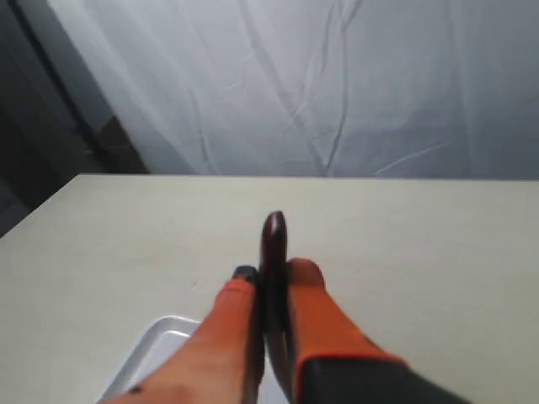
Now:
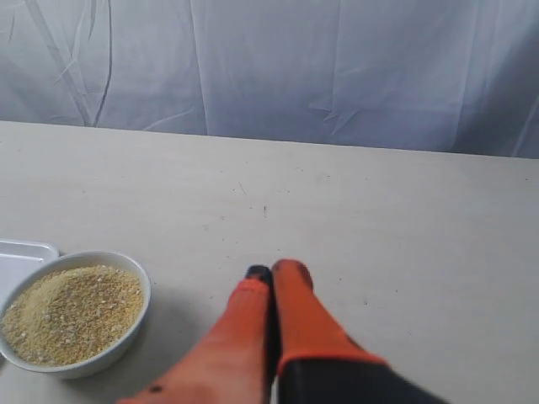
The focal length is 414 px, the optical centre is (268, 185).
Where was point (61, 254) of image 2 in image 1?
hidden
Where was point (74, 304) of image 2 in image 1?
out of view
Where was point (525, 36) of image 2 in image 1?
out of view
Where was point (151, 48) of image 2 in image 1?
[396, 76]
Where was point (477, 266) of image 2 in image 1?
out of view
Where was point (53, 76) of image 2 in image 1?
[283, 122]
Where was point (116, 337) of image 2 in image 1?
out of view
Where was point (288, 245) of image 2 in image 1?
out of view
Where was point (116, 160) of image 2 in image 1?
[376, 226]
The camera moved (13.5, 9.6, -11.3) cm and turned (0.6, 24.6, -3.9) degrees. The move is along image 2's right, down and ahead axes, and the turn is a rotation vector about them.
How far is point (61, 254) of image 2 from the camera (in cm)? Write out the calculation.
Same point in image 1: hidden, so can't triangulate
Depth ≈ 48.3 cm
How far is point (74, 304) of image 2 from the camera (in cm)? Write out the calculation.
Same point in image 1: out of view, so can't triangulate
Depth ≈ 37.1 cm
